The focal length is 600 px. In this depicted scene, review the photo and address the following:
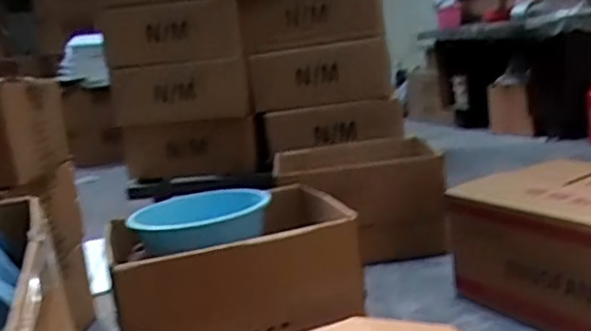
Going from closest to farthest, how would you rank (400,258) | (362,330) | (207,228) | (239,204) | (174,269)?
(362,330) < (174,269) < (207,228) < (239,204) < (400,258)

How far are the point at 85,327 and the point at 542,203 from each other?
4.778 feet

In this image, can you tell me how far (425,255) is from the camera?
7.059ft

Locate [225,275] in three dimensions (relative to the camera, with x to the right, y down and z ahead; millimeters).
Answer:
(-164, 257, 1399)

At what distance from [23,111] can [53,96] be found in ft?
0.68

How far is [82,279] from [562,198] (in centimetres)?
146.8

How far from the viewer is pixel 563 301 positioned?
141.4 cm

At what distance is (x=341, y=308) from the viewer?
4.949 feet

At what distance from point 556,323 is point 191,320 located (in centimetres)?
88.9

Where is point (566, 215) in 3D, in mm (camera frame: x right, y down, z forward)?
(651, 120, 1436)

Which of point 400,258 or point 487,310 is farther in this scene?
point 400,258

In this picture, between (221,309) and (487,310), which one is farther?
(487,310)

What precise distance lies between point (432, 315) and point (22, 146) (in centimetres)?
129.5

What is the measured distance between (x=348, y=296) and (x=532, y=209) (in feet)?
1.72

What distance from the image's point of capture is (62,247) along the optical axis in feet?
6.15

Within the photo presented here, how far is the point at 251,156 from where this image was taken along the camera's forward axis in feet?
9.69

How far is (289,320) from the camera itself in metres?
1.47

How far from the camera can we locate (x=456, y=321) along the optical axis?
1.68 meters

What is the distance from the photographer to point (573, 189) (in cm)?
156.0

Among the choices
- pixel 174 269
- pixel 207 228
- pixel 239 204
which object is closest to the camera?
pixel 174 269

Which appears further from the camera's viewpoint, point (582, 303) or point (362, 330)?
point (582, 303)

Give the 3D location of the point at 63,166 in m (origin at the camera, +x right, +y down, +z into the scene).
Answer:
(-0.738, 0.005, 1.902)

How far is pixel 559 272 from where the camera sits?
138.8 centimetres
